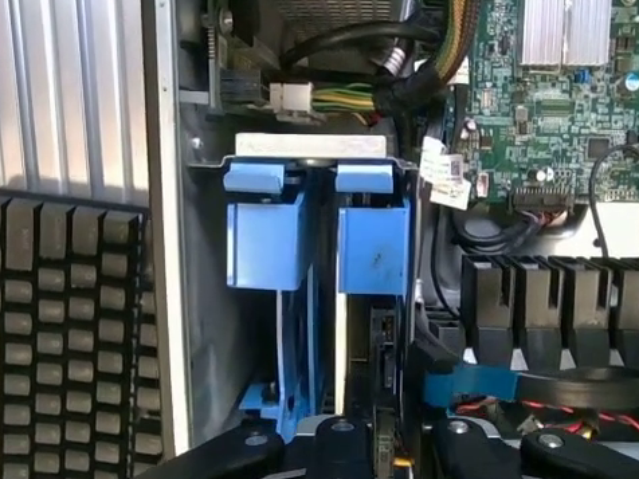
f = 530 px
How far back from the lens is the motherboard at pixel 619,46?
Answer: about 266 millimetres
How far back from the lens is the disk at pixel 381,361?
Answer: about 170 millimetres
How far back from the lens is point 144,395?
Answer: about 314 millimetres
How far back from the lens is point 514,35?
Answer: about 271 millimetres
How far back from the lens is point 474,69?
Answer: about 276 millimetres
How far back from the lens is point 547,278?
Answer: about 218 millimetres
